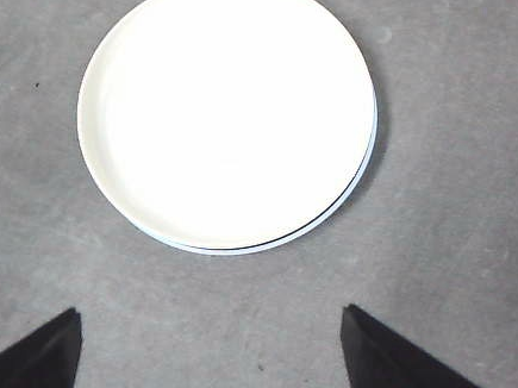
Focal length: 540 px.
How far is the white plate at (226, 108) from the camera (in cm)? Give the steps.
Real span ≈ 20.4 cm
Edge pixels: (95, 181), (358, 50)
Span in pixels = √((358 − 95)² + (181 − 50)²) = 294 px
Distance = focal length × real span / span in pixels = 540 × 20.4 / 294 = 37.5 cm
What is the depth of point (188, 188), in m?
0.384
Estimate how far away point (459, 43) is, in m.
0.394
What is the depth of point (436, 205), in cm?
35.5
